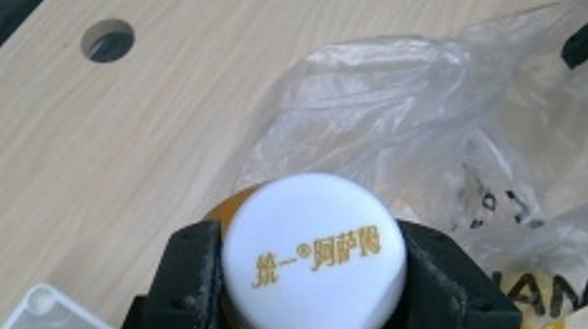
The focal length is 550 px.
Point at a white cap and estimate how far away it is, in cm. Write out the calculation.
Position in the image: (312, 247)
Edge pixels: (229, 296), (401, 238)
Span in pixels = sqrt((401 - 229)**2 + (296 - 238)**2) = 182 px
Actual span ~ 3.0 cm
Depth = focal length * actual span / span in pixels = 550 * 3.0 / 182 = 9.1 cm
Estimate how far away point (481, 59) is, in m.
0.420
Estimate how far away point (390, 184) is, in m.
0.375
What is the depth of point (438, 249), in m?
0.092
